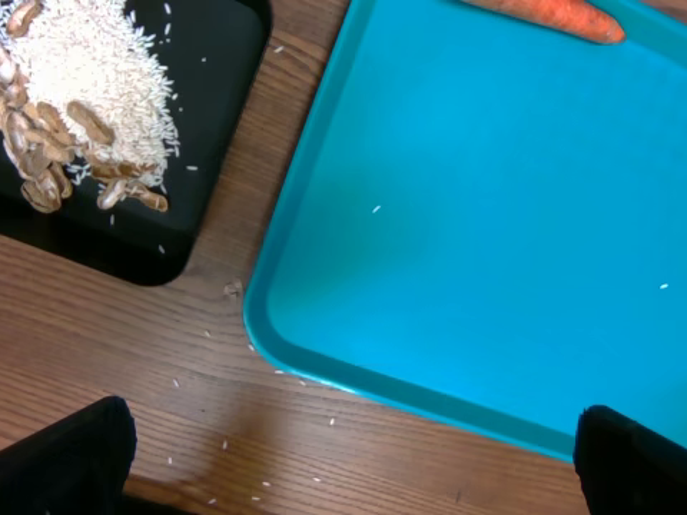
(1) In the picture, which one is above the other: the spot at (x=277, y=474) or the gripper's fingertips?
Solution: The gripper's fingertips
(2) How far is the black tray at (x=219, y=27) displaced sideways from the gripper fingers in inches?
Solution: 3.2 inches to the left
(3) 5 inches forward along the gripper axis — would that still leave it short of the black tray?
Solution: Yes
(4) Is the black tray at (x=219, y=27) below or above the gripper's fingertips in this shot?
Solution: Above
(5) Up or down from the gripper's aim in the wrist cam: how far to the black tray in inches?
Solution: 2.9 inches up
